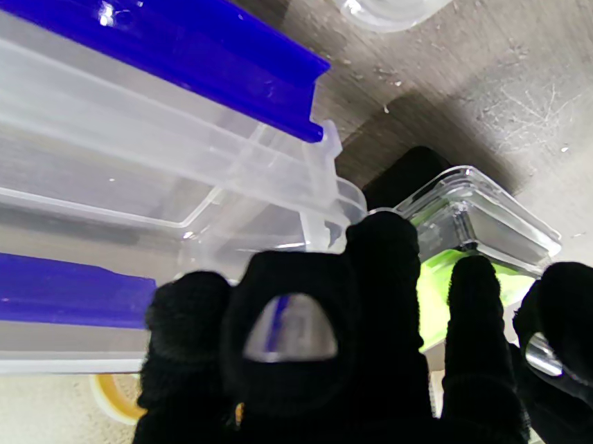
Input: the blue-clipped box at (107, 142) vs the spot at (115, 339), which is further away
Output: spot at (115, 339)
